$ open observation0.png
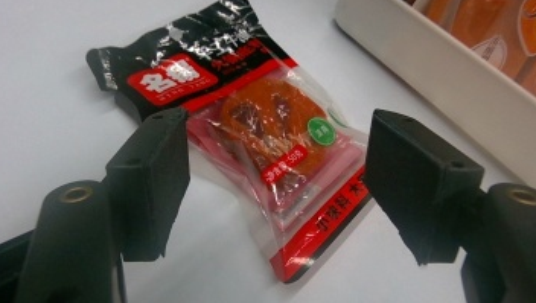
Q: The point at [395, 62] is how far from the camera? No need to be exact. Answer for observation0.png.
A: 24 cm.
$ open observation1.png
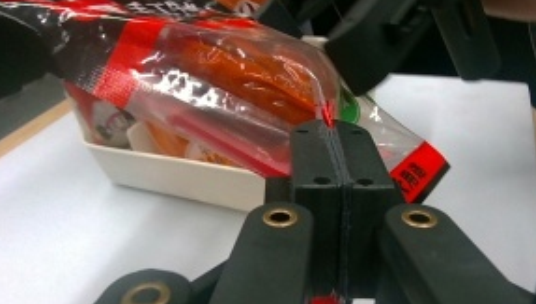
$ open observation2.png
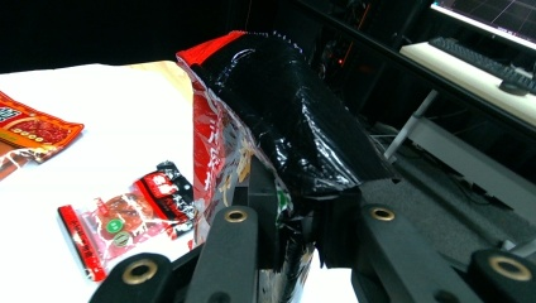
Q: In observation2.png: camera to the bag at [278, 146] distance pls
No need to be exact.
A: 8 cm.
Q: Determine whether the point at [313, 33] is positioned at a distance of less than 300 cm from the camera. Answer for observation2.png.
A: Yes.
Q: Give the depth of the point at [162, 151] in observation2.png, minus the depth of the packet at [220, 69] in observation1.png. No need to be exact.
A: 31 cm.
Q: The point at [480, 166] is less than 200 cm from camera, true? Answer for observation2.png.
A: Yes.
